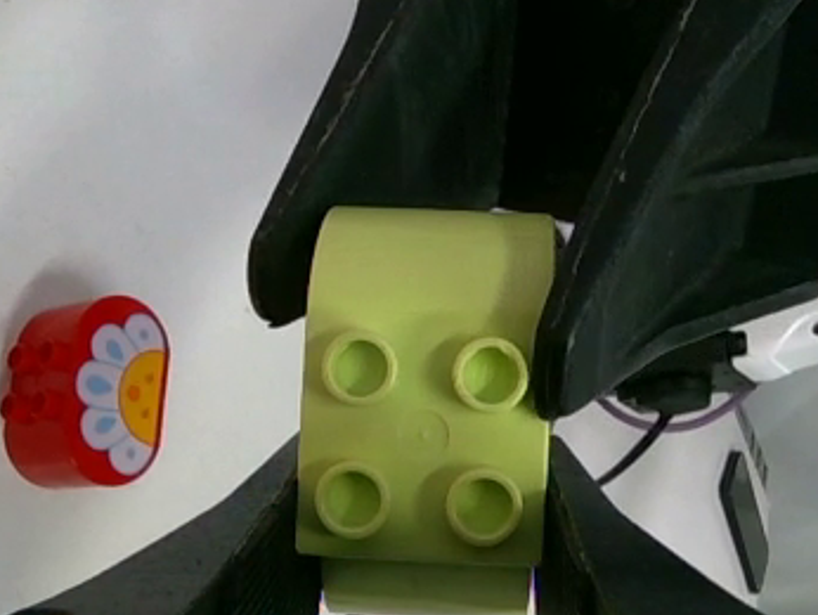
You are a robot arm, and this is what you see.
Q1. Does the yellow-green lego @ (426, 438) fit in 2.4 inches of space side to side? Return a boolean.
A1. True

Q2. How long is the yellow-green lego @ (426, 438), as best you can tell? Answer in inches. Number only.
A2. 2.2

